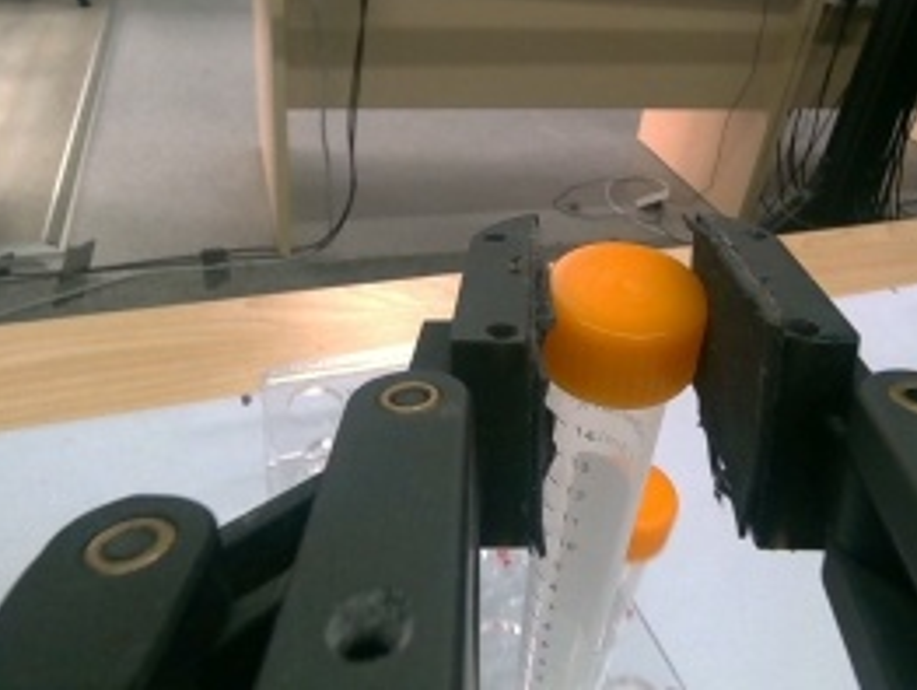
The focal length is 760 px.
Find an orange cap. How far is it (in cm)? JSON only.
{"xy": [624, 341], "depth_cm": 9.6}
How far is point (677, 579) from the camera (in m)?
0.288
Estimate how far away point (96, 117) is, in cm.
203.5
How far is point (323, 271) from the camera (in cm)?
159.2
